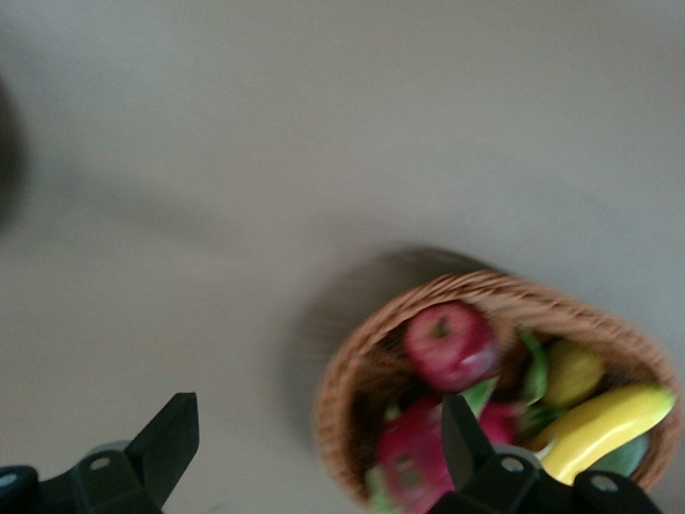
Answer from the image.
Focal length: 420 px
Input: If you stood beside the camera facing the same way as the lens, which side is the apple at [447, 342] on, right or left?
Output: right
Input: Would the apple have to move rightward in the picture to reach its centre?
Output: no
